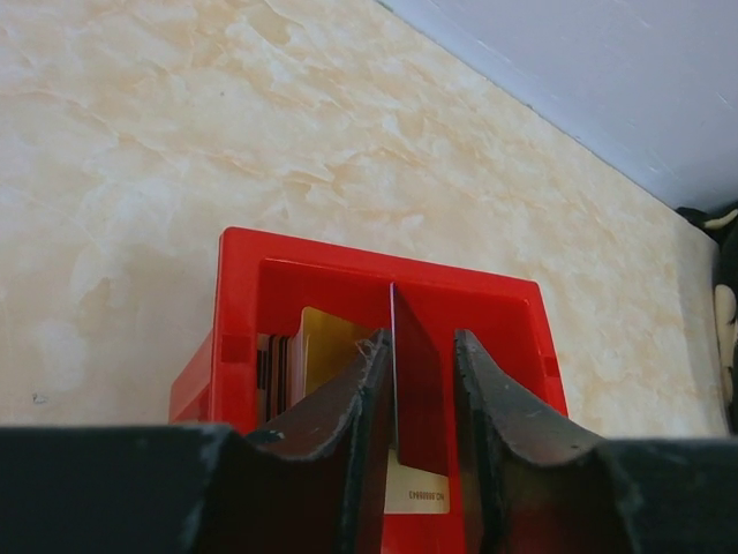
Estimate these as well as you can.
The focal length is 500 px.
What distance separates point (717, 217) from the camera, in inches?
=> 18 inches.
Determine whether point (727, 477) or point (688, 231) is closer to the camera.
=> Point (727, 477).
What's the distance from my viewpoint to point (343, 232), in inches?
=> 10 inches.
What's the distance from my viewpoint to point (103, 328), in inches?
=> 7 inches.
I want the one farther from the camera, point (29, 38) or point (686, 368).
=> Point (686, 368).
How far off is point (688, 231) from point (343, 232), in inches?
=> 15 inches.
